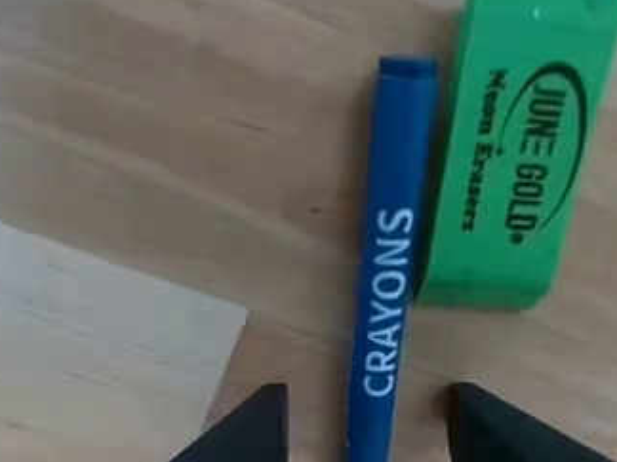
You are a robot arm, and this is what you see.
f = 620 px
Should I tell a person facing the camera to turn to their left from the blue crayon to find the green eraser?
yes

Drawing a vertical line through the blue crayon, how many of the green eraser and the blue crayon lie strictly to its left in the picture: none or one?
none

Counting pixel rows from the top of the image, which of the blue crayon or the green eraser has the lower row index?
the green eraser

